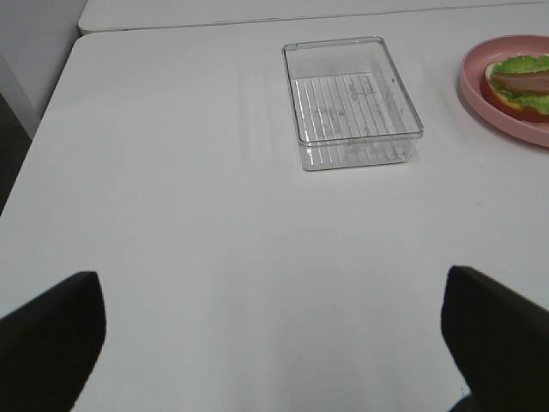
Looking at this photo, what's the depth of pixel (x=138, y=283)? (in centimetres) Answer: 39.6
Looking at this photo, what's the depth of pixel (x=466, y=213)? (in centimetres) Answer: 43.8
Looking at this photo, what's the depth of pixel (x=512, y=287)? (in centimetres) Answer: 38.3
